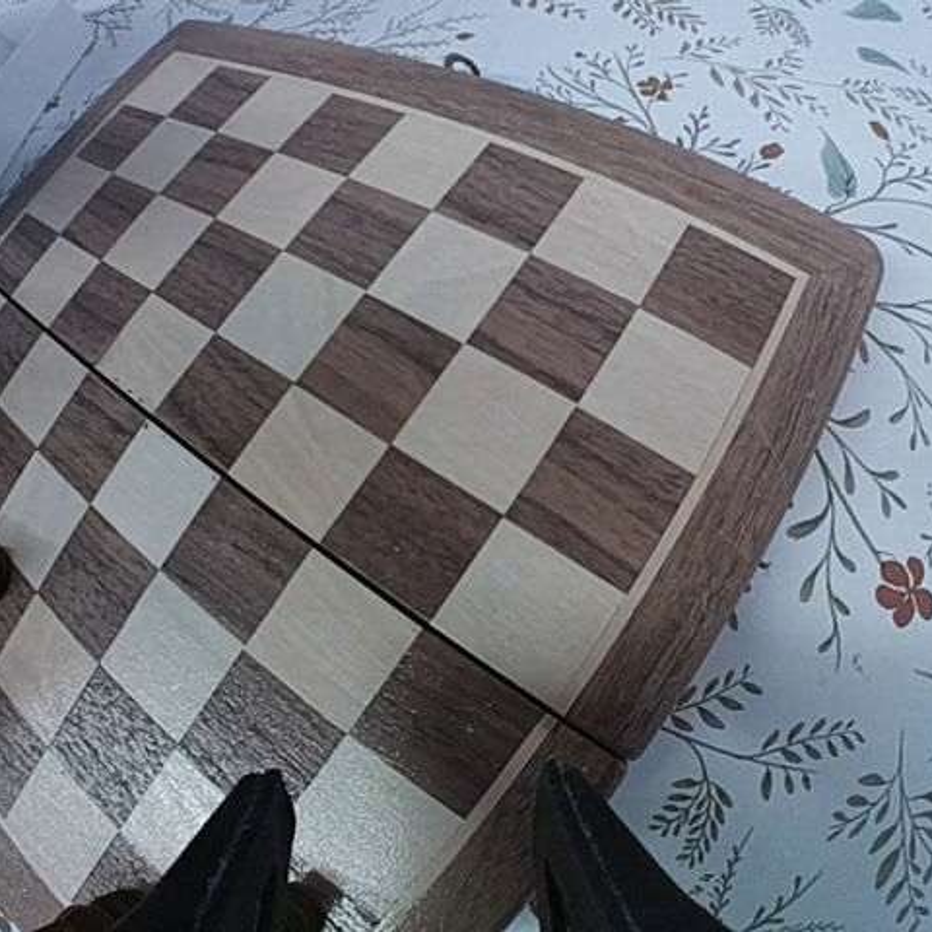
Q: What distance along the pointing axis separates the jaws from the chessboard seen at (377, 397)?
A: 8.4 cm.
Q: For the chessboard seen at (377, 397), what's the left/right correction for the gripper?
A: Left: 0.6 cm.
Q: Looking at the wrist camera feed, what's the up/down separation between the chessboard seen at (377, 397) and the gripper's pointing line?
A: Up: 3.5 cm.
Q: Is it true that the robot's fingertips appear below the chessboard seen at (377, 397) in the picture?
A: Yes.
